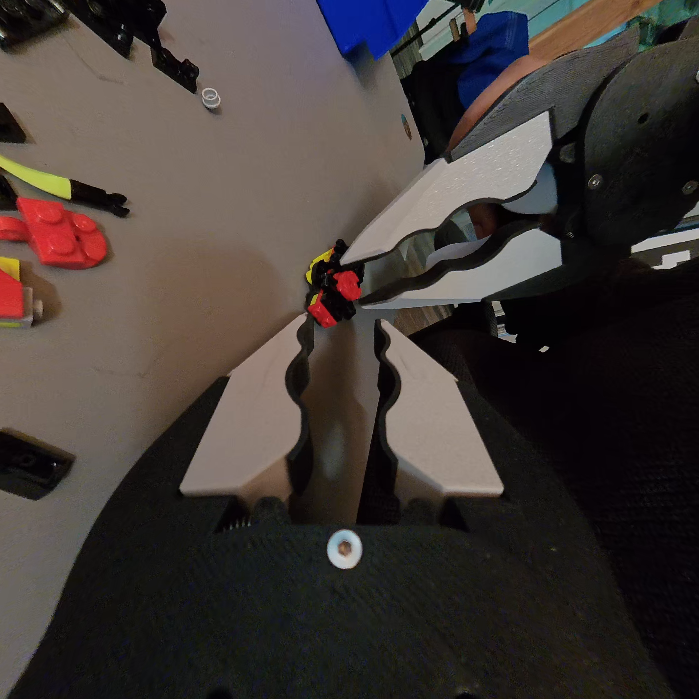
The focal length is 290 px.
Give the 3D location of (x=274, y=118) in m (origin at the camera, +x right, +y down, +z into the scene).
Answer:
(-0.044, -0.135, 0.172)

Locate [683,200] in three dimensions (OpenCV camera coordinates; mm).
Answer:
(147, -65, 129)

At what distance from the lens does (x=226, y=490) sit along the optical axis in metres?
0.063

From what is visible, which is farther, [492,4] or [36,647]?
[492,4]

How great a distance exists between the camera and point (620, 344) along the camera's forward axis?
202 mm

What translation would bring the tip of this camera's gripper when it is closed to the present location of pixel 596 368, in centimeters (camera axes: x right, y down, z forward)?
(16.9, 2.8, 4.8)

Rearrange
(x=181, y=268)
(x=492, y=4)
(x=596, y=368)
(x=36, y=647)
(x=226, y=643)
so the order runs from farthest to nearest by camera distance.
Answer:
(x=492, y=4), (x=596, y=368), (x=181, y=268), (x=36, y=647), (x=226, y=643)

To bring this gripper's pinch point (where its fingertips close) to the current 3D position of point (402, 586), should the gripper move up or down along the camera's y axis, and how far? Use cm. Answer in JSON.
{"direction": "down", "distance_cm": 5.1}

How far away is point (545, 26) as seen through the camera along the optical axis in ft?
12.706

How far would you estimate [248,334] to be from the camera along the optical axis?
0.127 metres

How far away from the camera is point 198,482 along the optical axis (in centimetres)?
6.4

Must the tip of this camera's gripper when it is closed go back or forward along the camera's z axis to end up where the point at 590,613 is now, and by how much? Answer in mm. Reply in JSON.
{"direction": "back", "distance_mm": 106}

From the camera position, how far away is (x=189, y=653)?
4.0cm

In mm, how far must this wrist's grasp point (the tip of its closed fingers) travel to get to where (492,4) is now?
6341

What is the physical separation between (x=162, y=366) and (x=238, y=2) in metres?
0.210

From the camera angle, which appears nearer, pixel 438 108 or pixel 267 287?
pixel 267 287

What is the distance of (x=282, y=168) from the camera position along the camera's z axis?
0.169m

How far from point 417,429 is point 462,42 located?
2633mm

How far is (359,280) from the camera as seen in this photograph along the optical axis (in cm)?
16.9

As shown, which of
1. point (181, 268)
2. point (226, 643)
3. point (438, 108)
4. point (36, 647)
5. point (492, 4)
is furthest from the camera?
point (492, 4)

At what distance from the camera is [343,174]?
0.763 ft

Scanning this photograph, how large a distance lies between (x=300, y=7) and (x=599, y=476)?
379mm

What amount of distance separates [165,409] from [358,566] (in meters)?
0.078

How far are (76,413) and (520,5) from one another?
651.6 centimetres

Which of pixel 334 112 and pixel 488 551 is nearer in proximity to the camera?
pixel 488 551

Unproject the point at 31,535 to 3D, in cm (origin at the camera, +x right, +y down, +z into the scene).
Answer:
(-7.2, 4.2, 6.7)

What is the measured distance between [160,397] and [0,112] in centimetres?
8.1
